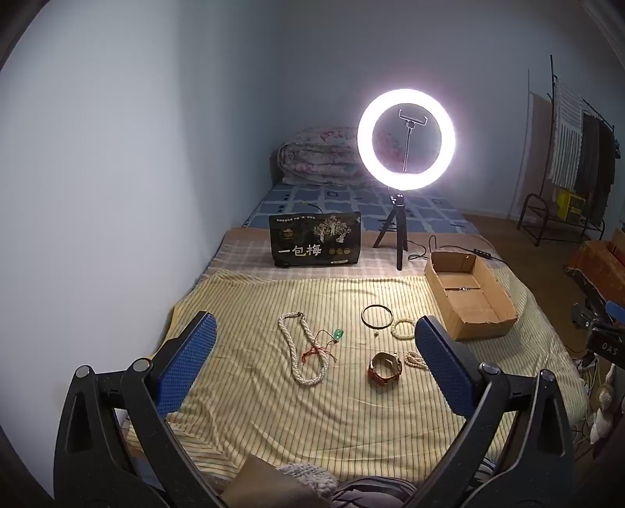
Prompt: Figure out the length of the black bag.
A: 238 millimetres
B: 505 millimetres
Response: A

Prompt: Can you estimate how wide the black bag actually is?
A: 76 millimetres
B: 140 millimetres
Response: B

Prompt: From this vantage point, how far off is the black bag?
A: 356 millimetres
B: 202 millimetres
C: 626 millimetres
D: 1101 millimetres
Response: C

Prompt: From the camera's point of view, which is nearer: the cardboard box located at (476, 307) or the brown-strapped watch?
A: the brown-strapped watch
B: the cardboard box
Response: A

